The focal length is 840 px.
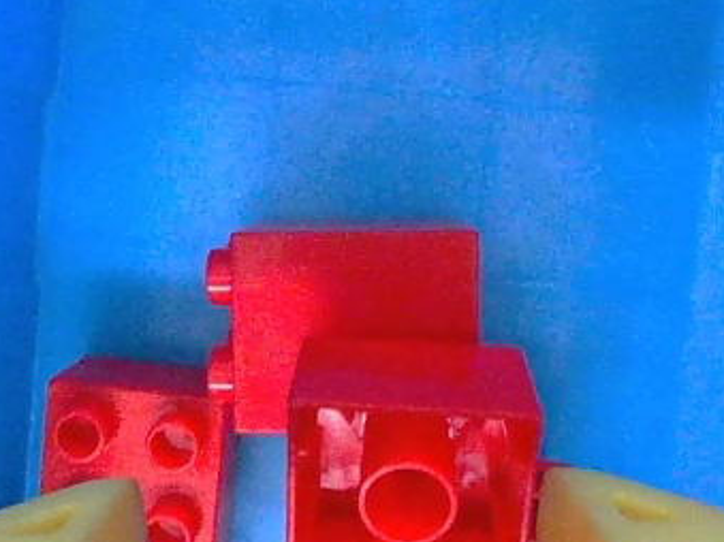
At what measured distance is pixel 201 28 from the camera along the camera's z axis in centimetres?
15.5

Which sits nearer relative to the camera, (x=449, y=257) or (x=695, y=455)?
(x=449, y=257)

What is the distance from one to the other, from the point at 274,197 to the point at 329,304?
0.124 feet

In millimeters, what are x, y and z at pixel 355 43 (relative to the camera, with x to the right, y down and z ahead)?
(-1, -43, 155)

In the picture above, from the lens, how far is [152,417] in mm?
145

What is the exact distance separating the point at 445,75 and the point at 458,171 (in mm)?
18

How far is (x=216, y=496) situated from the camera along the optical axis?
14.7cm

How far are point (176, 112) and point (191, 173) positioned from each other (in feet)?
0.040

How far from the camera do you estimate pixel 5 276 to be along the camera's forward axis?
14.7cm

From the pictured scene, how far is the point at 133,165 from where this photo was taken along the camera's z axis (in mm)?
159

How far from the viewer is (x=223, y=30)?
155mm

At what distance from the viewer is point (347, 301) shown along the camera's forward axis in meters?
0.129

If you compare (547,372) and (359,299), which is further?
(547,372)

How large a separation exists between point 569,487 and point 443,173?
8.2 cm

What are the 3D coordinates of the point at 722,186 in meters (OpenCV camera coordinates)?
(0.065, -0.015, 0.151)

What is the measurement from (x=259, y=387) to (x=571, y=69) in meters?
0.082

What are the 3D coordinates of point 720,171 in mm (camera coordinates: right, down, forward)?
(65, -18, 153)

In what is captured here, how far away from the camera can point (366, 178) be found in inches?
6.23

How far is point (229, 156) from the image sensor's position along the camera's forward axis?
15.8cm

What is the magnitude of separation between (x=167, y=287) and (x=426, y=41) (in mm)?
68

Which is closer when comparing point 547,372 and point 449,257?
point 449,257
